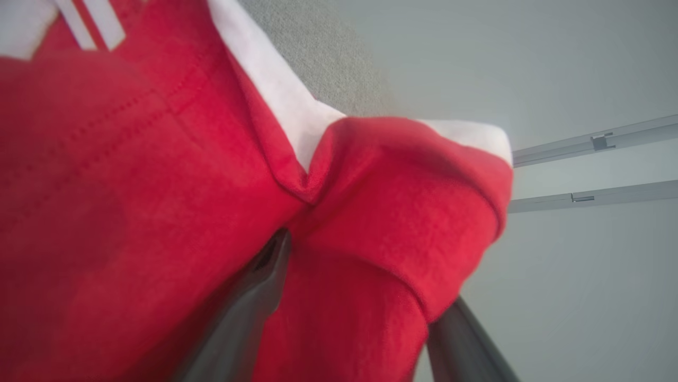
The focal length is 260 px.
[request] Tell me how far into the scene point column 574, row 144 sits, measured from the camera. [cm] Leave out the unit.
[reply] 51.8
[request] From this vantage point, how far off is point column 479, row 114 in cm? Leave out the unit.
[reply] 53.5
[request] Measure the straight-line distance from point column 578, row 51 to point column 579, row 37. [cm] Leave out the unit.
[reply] 2.4
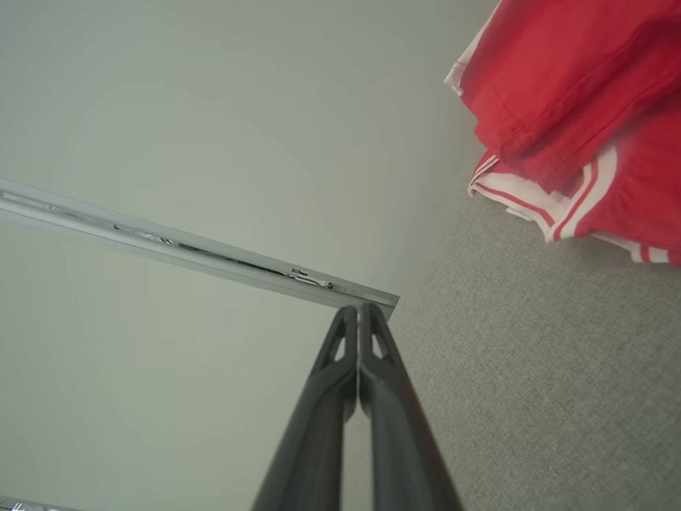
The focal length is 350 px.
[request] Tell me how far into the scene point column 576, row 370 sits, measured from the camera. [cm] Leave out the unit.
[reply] 16.9
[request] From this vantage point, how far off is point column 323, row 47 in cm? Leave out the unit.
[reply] 61.5
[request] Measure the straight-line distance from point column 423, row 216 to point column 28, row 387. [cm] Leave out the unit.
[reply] 93.1
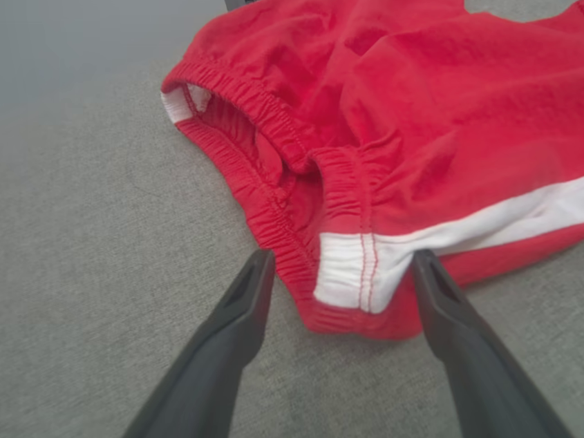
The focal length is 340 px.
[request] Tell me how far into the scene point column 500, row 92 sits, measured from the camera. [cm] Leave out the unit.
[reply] 15.5
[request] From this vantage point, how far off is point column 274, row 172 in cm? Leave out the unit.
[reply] 17.2
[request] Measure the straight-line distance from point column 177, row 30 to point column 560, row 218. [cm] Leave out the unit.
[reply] 57.8
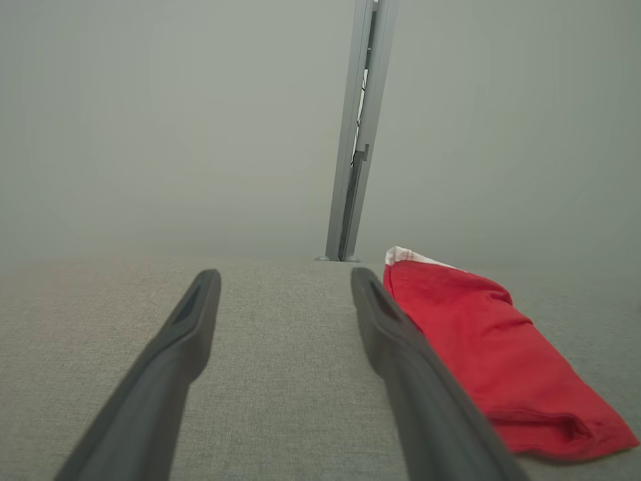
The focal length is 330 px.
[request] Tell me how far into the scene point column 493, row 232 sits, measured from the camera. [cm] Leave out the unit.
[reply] 78.9
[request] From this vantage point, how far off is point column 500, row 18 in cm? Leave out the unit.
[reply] 63.0
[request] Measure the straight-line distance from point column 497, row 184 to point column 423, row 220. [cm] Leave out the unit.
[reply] 17.2
